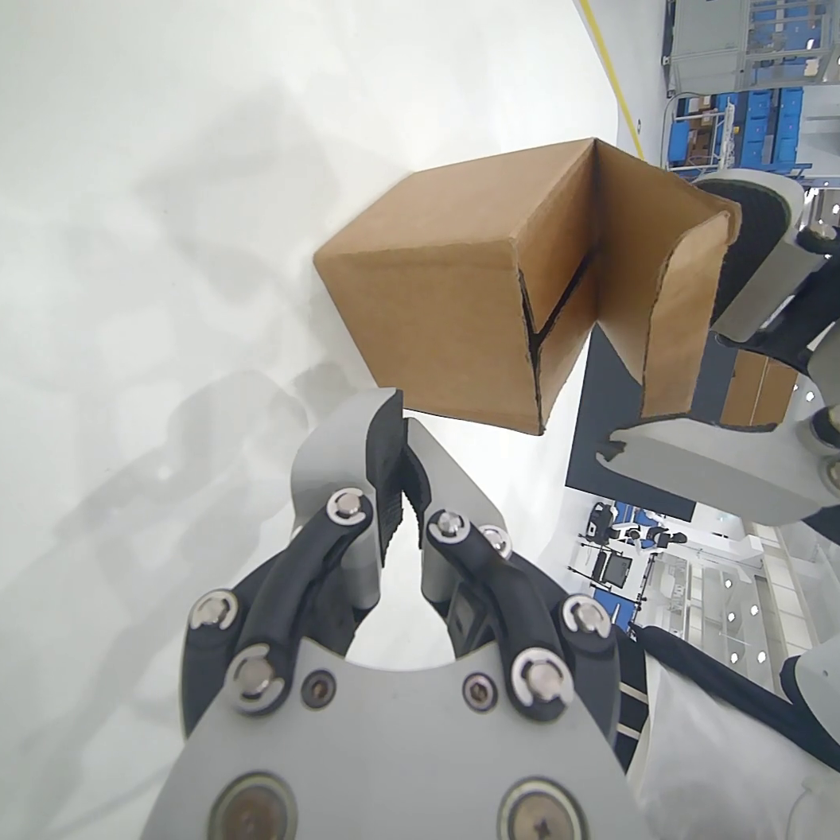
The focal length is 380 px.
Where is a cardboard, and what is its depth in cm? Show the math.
Position in the image: (470, 287)
Endpoints: (343, 319), (720, 263)
Size in the image = √((720 − 343)² + (319 − 263)²) = 381 px
Actual size ≈ 12.1 cm
Distance = focal length × actual size ÷ size in the image = 380 × 12.1 ÷ 381 = 12.1 cm
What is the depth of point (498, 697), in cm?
5.7
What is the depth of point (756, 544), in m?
5.67
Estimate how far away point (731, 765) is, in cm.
50.2
